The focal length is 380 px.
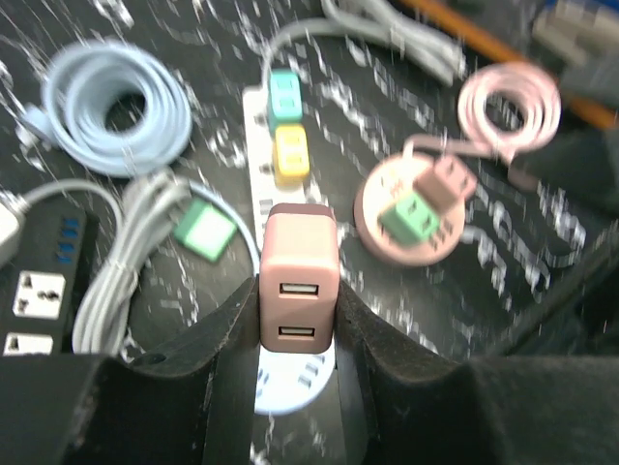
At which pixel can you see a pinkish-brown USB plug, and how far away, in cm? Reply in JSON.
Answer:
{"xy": [298, 277], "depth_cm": 12.0}

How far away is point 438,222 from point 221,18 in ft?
1.026

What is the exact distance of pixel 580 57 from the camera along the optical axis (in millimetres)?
452

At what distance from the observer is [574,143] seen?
0.234 m

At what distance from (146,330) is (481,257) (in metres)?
0.347

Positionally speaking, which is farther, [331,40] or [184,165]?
[331,40]

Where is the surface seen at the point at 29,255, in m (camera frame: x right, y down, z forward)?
(-0.224, 0.017, 0.308)

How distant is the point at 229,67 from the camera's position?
39.9 cm

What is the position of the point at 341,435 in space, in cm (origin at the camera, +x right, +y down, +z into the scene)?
(0.7, 3.4, 6.4)

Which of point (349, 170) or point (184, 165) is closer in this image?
point (184, 165)

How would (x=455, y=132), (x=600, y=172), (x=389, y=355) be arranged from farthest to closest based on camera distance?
1. (x=455, y=132)
2. (x=600, y=172)
3. (x=389, y=355)

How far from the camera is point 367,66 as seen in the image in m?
0.426

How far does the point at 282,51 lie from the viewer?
0.411m

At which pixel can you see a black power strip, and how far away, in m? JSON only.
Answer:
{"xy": [44, 281], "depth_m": 0.307}

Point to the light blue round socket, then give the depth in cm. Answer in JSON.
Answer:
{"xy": [290, 383], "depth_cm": 32.7}

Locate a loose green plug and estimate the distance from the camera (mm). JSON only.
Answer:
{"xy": [205, 231], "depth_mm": 340}

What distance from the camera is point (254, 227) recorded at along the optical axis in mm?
371

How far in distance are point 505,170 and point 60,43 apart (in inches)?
19.37

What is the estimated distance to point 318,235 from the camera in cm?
13.0

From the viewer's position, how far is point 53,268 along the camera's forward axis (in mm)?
309

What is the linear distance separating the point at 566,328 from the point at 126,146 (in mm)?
486
